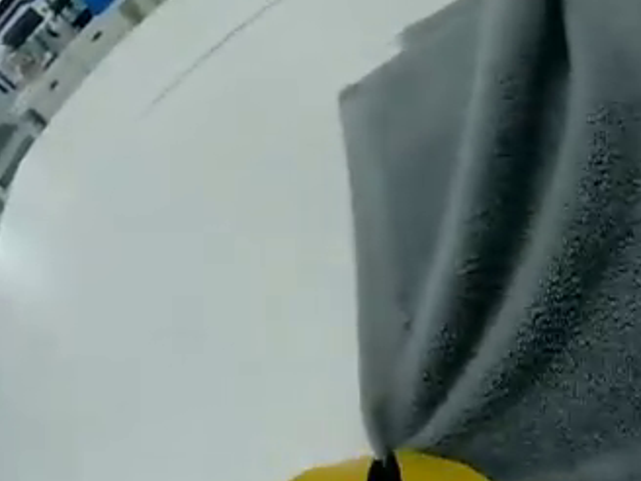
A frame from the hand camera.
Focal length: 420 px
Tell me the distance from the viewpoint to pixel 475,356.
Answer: about 4.6 inches
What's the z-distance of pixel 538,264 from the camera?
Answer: about 4.5 inches
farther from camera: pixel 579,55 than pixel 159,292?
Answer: no
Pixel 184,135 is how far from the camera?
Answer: about 12.0 inches
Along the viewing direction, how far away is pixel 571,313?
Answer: about 4.1 inches
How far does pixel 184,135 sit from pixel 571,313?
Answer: about 11.4 inches
